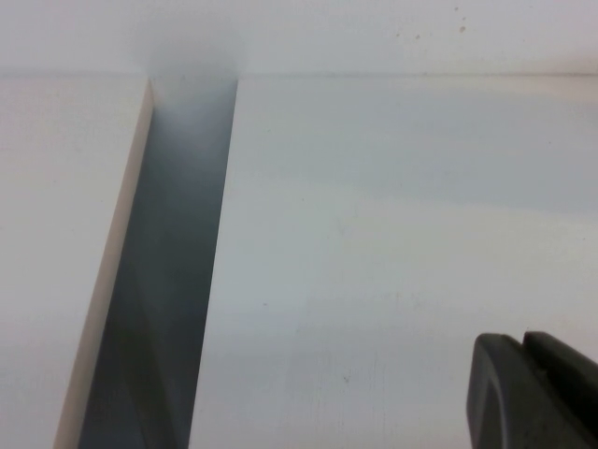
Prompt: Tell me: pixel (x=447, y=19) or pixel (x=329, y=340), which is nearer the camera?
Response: Pixel (x=329, y=340).

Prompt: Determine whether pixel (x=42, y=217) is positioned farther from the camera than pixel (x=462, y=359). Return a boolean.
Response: True

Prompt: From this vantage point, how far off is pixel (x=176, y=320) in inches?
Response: Approx. 27.5 in.

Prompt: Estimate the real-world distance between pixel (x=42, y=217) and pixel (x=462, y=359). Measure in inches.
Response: Approx. 10.9 in.

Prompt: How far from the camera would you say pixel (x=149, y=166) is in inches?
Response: Approx. 22.7 in.

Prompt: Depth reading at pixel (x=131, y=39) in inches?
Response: Approx. 19.8 in.

